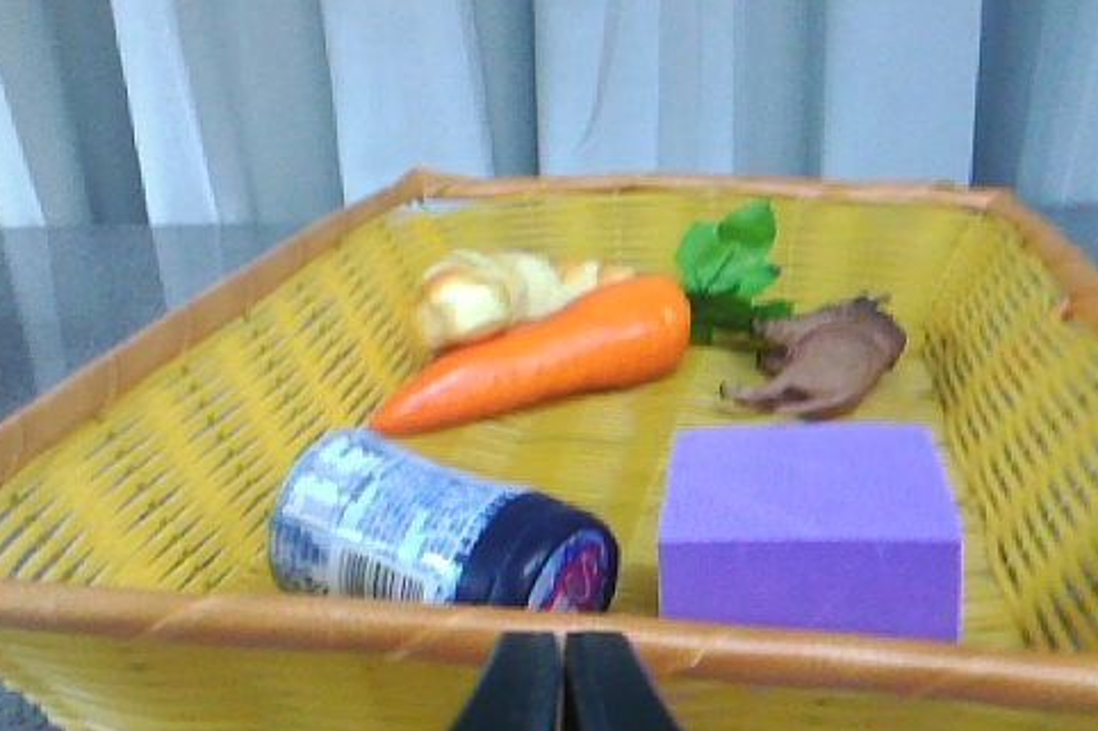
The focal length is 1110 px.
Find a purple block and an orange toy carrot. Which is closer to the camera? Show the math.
Purple block: at (818, 524), depth ≈ 22.5 cm
Orange toy carrot: at (620, 335), depth ≈ 44.0 cm
Depths: 22.5 < 44.0
Answer: purple block
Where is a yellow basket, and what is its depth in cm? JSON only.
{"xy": [78, 556], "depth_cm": 27.5}
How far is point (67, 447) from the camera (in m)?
0.289
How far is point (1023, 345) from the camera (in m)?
0.372
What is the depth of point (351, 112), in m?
0.733
